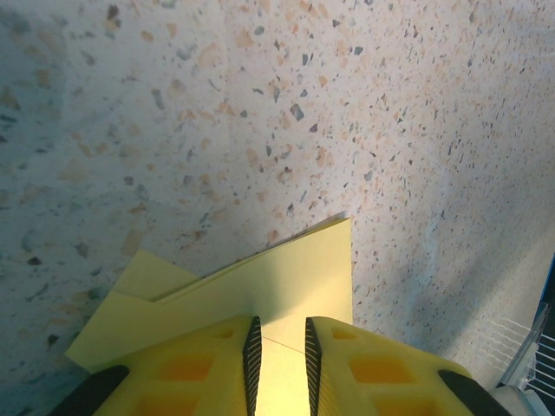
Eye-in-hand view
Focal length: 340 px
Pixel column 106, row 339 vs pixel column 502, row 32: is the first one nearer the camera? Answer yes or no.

Yes.

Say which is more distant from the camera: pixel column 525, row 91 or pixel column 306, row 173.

Pixel column 525, row 91.

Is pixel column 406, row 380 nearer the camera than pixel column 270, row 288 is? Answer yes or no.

Yes.

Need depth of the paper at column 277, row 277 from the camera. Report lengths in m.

0.095 m.

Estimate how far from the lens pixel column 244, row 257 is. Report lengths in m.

0.086 m.

